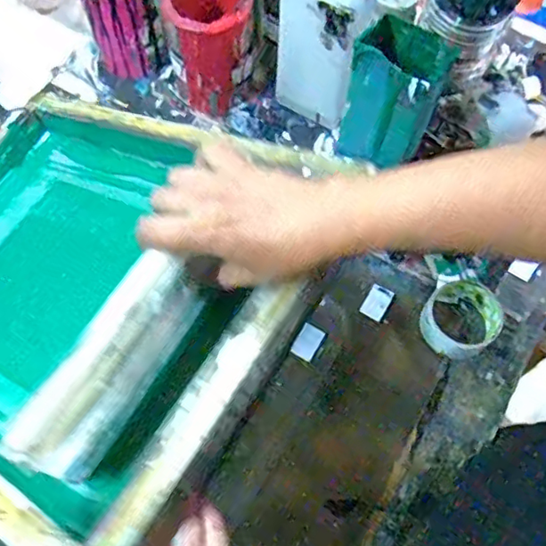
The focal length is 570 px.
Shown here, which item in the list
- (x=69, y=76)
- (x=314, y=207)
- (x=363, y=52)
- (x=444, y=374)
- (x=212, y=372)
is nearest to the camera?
(x=314, y=207)

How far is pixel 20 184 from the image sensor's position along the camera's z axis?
71.0cm

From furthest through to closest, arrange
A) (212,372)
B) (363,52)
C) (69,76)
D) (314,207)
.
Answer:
(69,76) → (363,52) → (212,372) → (314,207)

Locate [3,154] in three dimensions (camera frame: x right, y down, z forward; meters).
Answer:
(-0.341, -0.150, 0.715)

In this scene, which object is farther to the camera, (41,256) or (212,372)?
(41,256)

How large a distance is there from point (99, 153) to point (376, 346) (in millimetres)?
410

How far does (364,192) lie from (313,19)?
1.141 feet

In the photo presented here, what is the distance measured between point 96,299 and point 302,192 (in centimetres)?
30.1

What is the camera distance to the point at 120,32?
0.790 metres

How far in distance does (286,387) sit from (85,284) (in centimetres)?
25.2

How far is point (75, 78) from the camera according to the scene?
0.827 m

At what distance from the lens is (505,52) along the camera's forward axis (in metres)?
0.873

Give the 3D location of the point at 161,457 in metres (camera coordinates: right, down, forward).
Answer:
(-0.079, 0.132, 0.400)

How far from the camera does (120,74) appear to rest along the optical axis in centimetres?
82.6

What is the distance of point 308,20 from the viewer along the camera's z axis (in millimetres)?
642

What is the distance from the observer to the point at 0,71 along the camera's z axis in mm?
2326

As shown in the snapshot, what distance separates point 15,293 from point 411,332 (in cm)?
45.9

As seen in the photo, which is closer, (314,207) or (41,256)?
(314,207)

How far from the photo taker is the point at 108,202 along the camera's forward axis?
2.120ft

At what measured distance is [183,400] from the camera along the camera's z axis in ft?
1.375

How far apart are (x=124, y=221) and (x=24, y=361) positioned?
0.587ft

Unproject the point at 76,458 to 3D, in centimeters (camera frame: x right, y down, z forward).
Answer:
(-13.8, 13.0, 39.1)

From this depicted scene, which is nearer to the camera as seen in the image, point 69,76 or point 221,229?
point 221,229
